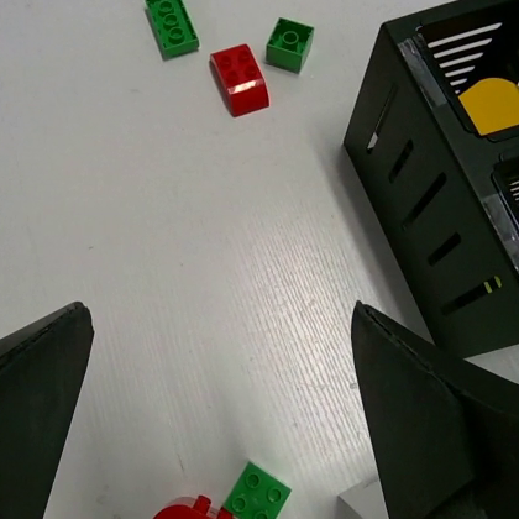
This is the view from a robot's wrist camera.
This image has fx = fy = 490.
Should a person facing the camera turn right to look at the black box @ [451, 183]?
No.
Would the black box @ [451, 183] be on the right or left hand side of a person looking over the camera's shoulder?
Right.
